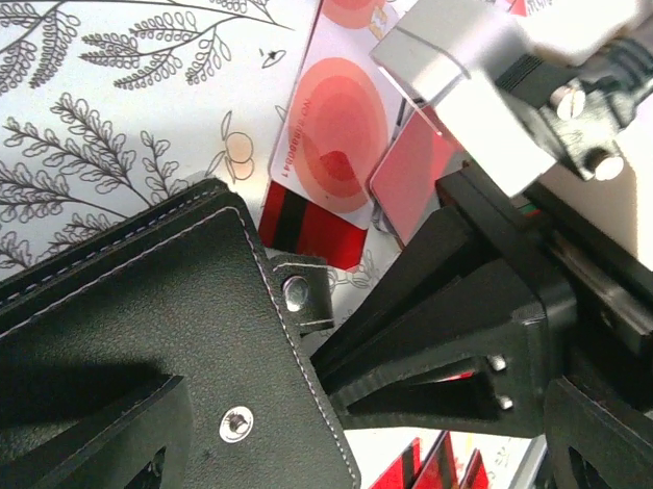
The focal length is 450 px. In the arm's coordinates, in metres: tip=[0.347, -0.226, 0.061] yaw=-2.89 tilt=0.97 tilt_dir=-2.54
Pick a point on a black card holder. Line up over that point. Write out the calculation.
Black card holder: at (149, 322)
Spot straight below the gripper: (269, 364)
Gap right in the picture ≈ -0.027 m
Gap up in the picture ≈ 0.018 m
Picture right, in the arm's axes = (cos(yaw), sin(yaw)) = (cos(-2.89), sin(-2.89)) = (-0.969, -0.249)
Picture up, in the arm's axes = (-sin(yaw), cos(yaw)) = (0.249, -0.969)
Move = gap right * picture right + gap up * picture up = -0.027 * (-0.969, -0.249) + 0.018 * (0.249, -0.969) = (0.031, -0.011) m
New position = tip + move = (0.347, -0.226) + (0.031, -0.011) = (0.378, -0.237) m
Distance to move = sqrt(0.031^2 + (-0.011)^2) = 0.033 m
Lined up before the move (within 0.02 m)? 0.033 >= 0.02, so no
